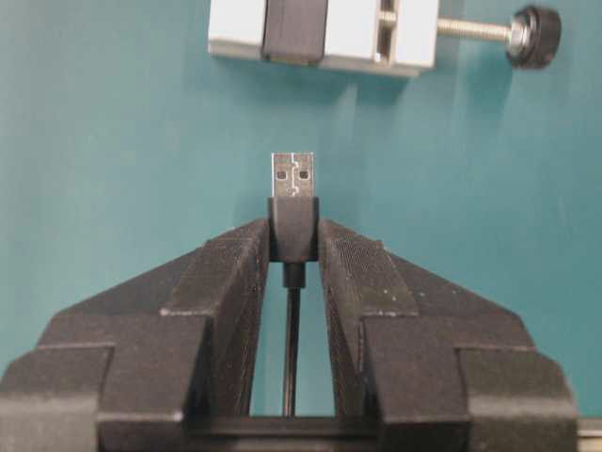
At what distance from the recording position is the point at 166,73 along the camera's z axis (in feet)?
0.624

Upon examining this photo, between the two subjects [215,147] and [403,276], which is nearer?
[403,276]

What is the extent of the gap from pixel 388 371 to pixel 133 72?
0.479ft

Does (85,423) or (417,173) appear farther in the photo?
(417,173)

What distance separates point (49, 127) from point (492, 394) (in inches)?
6.25

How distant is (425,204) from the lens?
0.202 metres

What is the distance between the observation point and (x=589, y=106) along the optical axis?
21.4 cm

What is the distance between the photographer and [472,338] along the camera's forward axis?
81mm

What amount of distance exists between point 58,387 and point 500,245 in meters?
0.168

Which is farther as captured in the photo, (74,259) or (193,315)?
(74,259)

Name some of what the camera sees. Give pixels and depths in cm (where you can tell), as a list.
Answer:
- usb cable (293, 212)
- female connector (324, 32): 17.8 cm

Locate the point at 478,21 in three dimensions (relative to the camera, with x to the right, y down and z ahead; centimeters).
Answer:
(6.1, -7.2, 20.6)

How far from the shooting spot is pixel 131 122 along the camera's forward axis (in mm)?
189

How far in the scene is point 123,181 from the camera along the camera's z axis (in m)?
0.187

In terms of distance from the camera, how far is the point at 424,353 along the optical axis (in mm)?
78

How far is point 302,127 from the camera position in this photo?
0.194 m

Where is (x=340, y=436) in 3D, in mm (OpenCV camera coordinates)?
(5, 24, 74)

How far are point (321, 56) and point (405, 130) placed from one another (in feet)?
0.139
